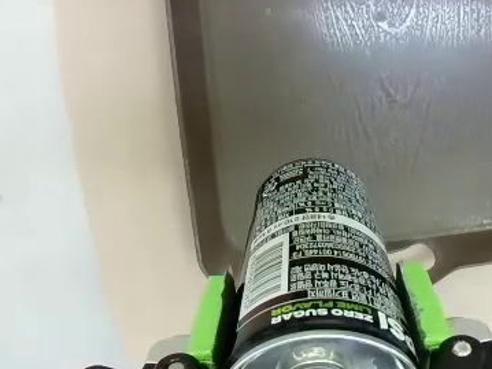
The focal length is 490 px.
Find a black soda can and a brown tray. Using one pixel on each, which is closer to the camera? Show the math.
Black soda can: pixel (318, 284), depth: about 11.4 cm
Brown tray: pixel (388, 58), depth: about 34.5 cm
Comparison: 11.4 < 34.5
Closer to the camera: black soda can
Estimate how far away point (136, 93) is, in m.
0.348
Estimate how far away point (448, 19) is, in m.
0.337
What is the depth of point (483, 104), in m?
0.359
